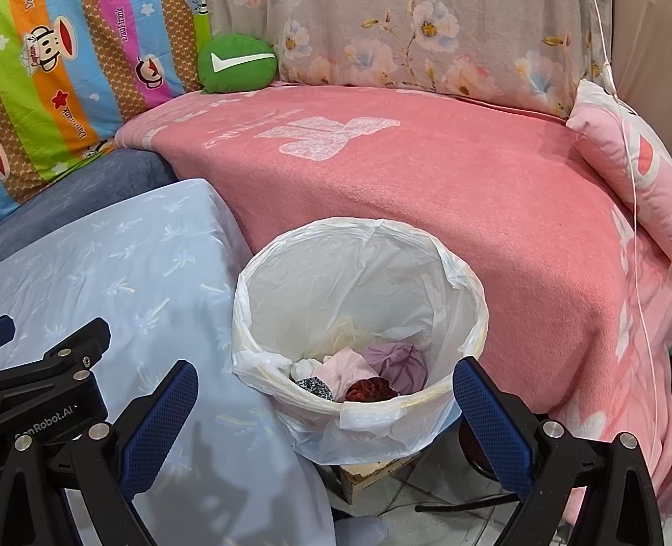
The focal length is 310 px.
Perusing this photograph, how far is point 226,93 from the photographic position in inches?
42.26

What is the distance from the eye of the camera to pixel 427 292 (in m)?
0.38

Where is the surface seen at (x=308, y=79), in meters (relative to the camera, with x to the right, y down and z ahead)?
(-0.104, -0.792, 1.115)

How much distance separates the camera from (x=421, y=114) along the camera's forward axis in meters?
0.67

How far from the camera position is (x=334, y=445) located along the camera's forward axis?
0.819 ft

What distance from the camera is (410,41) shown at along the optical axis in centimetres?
77.3

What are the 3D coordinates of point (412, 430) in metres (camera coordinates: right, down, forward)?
(0.066, 0.134, 0.241)

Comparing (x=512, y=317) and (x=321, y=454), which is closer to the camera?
(x=321, y=454)

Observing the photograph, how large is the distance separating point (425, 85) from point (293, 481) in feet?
3.51

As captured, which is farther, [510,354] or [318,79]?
[318,79]

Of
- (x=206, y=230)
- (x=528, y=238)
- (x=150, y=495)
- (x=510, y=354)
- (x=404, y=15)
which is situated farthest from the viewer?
(x=404, y=15)

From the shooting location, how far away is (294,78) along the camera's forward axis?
1.15m

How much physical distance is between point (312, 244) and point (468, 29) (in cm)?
81.2

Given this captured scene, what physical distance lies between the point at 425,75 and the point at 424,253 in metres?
0.80

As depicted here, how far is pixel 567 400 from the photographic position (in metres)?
0.31

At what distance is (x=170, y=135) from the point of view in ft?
2.38

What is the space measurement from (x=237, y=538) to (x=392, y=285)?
1.135 feet

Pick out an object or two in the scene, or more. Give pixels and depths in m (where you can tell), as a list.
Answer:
- white-lined bin [455,281]: 0.318 m
- small pink pillow [657,198]
- pink blanket [451,189]: 0.397 m
